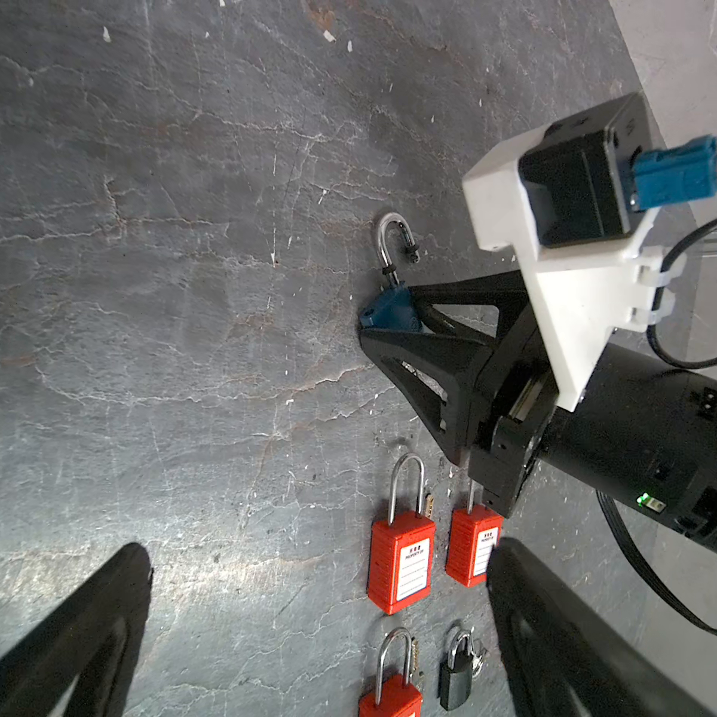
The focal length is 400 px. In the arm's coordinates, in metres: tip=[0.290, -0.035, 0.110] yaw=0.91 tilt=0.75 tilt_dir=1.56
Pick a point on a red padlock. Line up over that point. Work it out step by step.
Red padlock: at (475, 526)
Spot straight below the gripper: (178, 458)
Gap right in the image: about 0.207 m
Gap up in the image: about -0.084 m
Image right, in the arm's axes = (cos(yaw), sin(yaw)) = (cos(0.91), sin(0.91)) = (0.614, 0.790)
Image up, in the arm's axes = (-sin(yaw), cos(yaw)) = (-0.790, 0.614)
Move = gap right * image right + gap up * image up = 0.207 * (0.614, 0.790) + (-0.084) * (-0.790, 0.614) = (0.193, 0.112) m
New position = tip + move = (0.290, -0.035) + (0.193, 0.112) = (0.483, 0.077) m
Distance to move = sqrt(0.193^2 + 0.112^2) = 0.223 m
Lined up to begin with (within 0.02 m)? 0.223 >= 0.02, so no
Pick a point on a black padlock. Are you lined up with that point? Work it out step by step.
Black padlock: at (455, 676)
Spot straight below the gripper: (178, 458)
Gap right in the image: about 0.204 m
Gap up in the image: about -0.195 m
Image right, in the arm's axes = (cos(yaw), sin(yaw)) = (cos(0.91), sin(0.91)) = (0.614, 0.790)
Image up, in the arm's axes = (-sin(yaw), cos(yaw)) = (-0.790, 0.614)
Move = gap right * image right + gap up * image up = 0.204 * (0.614, 0.790) + (-0.195) * (-0.790, 0.614) = (0.279, 0.041) m
New position = tip + move = (0.290, -0.035) + (0.279, 0.041) = (0.569, 0.006) m
Distance to move = sqrt(0.279^2 + 0.041^2) = 0.282 m
Lined up (within 0.02 m)? 0.282 >= 0.02, so no
